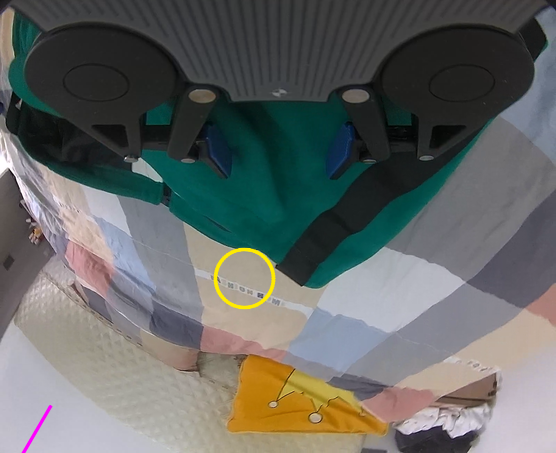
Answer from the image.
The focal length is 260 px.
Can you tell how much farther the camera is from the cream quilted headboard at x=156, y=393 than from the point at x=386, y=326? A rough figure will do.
about 16 inches
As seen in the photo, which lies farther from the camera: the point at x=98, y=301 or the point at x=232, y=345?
the point at x=98, y=301
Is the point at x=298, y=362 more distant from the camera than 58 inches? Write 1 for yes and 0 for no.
0
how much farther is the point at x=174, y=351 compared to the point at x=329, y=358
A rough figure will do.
about 9 inches
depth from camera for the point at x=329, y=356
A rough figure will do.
about 22 inches
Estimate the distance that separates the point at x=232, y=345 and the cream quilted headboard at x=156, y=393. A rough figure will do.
about 19 inches
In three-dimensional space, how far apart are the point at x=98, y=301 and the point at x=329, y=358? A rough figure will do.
about 34 inches
